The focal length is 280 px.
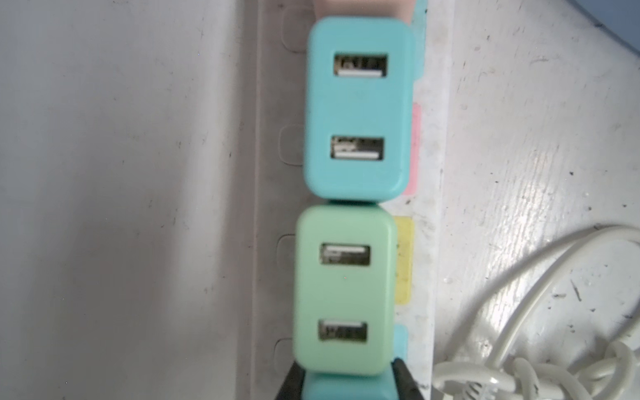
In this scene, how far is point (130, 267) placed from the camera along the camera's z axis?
0.530ft

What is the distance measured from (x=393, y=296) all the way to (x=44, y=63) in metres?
0.210

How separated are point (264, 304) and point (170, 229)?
73 mm

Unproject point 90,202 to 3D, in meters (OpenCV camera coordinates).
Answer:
(-0.123, 0.002, 0.164)

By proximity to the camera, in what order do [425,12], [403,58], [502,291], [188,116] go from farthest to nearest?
[188,116] → [502,291] → [425,12] → [403,58]

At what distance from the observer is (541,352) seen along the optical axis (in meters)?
0.129

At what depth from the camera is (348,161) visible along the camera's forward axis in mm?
66

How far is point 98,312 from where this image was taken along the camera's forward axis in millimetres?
165

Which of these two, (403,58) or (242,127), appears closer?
(403,58)

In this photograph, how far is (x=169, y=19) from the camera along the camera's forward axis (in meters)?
0.154

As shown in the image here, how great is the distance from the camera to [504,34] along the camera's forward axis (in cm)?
12.8

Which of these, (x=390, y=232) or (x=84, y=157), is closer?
(x=390, y=232)

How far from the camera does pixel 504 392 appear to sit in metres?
0.107

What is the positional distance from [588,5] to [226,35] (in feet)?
0.558

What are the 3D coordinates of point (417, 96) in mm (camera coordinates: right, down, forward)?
(39, -38, 107)

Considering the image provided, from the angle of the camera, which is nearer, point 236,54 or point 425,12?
point 425,12

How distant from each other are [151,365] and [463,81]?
218mm

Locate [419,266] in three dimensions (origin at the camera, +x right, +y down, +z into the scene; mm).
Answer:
(41, 25, 108)

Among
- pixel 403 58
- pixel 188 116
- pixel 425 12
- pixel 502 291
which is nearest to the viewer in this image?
pixel 403 58

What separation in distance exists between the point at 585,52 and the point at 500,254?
3.85 inches

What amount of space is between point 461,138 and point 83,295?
0.714 ft

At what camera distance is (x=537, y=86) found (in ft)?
0.412

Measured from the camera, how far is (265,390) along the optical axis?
11.9 centimetres
